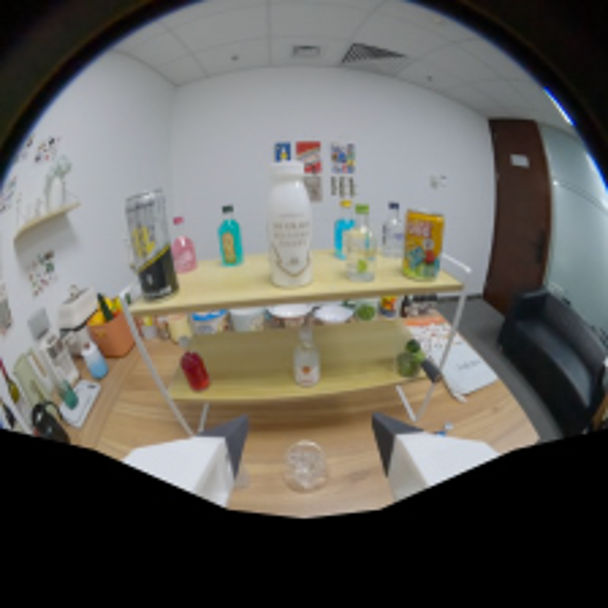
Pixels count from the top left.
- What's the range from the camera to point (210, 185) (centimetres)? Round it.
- about 176 centimetres
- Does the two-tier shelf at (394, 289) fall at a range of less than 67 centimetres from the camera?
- yes
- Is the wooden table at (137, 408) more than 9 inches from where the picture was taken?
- yes
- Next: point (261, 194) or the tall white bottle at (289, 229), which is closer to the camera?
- the tall white bottle at (289, 229)
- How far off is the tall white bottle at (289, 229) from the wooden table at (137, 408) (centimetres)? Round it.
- about 60 centimetres
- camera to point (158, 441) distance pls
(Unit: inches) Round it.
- about 16 inches
